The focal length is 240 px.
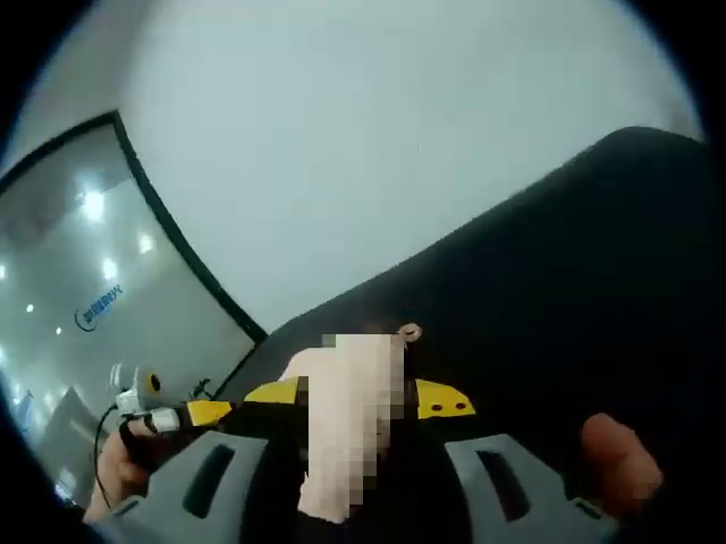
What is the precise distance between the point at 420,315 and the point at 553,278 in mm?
155

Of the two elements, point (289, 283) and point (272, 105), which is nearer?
point (272, 105)

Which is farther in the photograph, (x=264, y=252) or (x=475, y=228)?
(x=264, y=252)

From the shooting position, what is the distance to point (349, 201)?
0.452 metres

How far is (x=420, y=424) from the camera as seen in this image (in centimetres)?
7.0

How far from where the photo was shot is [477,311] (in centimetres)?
20.3

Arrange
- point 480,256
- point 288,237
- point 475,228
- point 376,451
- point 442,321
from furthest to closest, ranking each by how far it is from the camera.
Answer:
point 288,237
point 475,228
point 480,256
point 442,321
point 376,451

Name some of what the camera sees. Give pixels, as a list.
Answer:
- glass partition [79, 283]

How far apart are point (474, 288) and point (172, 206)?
98.4 cm

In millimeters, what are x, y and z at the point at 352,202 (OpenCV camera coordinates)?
(-19, -135, 451)

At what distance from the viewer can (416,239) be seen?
0.450m

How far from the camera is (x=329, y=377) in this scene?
0.341 ft

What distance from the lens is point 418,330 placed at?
0.816ft

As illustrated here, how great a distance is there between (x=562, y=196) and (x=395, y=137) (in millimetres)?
274

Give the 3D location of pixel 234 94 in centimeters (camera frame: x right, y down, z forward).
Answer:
(-29.2, -40.6, 37.7)

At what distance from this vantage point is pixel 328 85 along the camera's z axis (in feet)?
1.068

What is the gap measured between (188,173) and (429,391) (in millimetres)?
821

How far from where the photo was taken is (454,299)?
245 mm
